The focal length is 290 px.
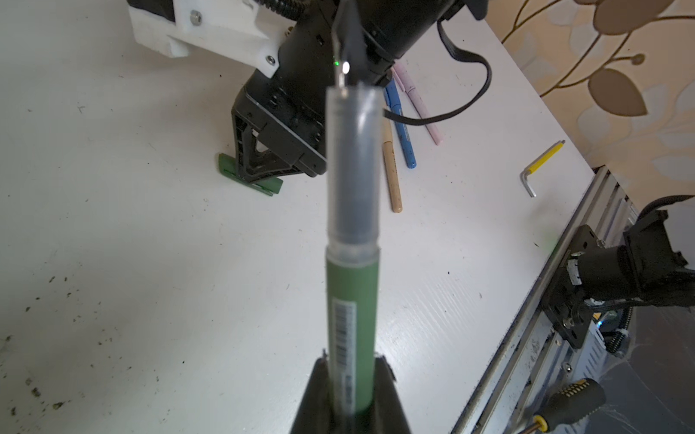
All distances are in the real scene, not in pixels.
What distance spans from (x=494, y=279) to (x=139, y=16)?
0.395 metres

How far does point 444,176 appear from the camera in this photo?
0.372 metres

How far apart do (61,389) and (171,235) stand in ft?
0.334

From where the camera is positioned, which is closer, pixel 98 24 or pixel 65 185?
pixel 65 185

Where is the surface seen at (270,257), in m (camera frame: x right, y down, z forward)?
(-0.066, 0.032, 0.249)

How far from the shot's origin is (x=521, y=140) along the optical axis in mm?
480

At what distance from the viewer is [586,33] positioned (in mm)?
521

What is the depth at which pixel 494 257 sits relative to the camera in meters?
0.364

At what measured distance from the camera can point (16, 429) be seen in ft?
0.536

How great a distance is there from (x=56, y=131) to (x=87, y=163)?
1.21 inches

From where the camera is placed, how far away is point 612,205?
1.778 feet

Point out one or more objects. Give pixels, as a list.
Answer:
- dark green pen (352, 284)

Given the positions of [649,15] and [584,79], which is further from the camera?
[584,79]

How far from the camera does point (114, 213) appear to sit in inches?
8.35

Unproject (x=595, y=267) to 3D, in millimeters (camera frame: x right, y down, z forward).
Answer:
(327, 62, 375)

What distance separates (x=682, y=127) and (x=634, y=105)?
77 mm

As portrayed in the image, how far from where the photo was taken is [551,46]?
1.853ft

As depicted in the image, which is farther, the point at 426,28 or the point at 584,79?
the point at 584,79
